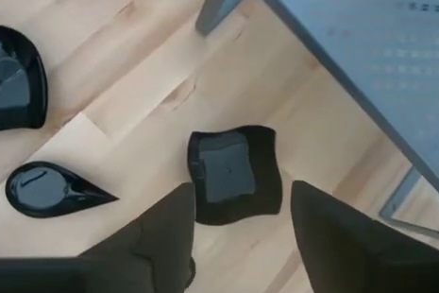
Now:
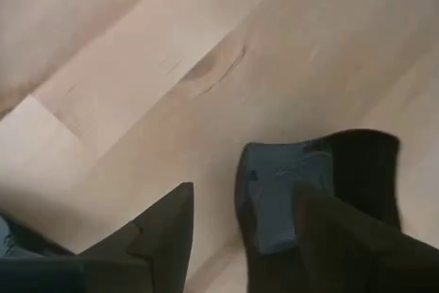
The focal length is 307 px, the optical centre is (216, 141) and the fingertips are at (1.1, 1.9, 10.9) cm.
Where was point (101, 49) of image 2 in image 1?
[118, 88]
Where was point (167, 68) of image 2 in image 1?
[152, 97]
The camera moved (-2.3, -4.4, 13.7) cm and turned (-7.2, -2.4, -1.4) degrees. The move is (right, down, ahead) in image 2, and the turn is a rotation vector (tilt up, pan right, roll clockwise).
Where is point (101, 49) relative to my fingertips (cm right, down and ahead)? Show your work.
Same point in image 1: (118, 88)
Lens distortion: small
With the camera's turn undone = (118, 88) rotated by (7.2, 2.4, 1.4) degrees = (131, 46)
Disparity in x = 131 - 101 = 30 px
Pixels from centre = 131 - 216 = -85 px
Depth = (focal length * move right - pixels from centre * move ahead) / disparity = (307 * (-2.3) - (-85) * 13.7) / 30 = (-706.1 - (-1164.5)) / 30 = 458.4 / 30 = 15.3 cm
Right of the camera = (x - centre x) * depth / focal length = (101 - 216) * 15.3 / 307 = -5.7 cm
Down from the camera = (y - centre y) * depth / focal length = (49 - 141) * 15.3 / 307 = -4.6 cm
Offset = (right, down, depth) - fingertips = (-5.7, -4.6, 15.3) - (1.1, 1.9, 10.9) = (-6.8, -6.5, 4.4) cm
If I closed now, would that point be between the fingertips? no
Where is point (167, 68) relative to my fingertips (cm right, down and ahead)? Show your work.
Same point in image 1: (152, 97)
Lens distortion: small
With the camera's turn undone = (152, 97) rotated by (7.2, 2.4, 1.4) degrees = (165, 56)
Disparity in y = 56 - 68 = -12 px
Pixels from centre = 56 - 141 = -85 px
Depth = (focal length * move down - pixels from centre * move ahead) / disparity = (307 * (-4.4) - (-85) * 13.7) / (-12) = (-1350.8 - (-1164.5)) / (-12) = -186.3 / (-12) = 15.5 cm
Right of the camera = (x - centre x) * depth / focal length = (167 - 216) * 15.5 / 307 = -2.5 cm
Down from the camera = (y - centre y) * depth / focal length = (68 - 141) * 15.5 / 307 = -3.7 cm
Offset = (right, down, depth) - fingertips = (-2.5, -3.7, 15.5) - (1.1, 1.9, 10.9) = (-3.6, -5.6, 4.6) cm
If I closed now, would that point be between the fingertips? no
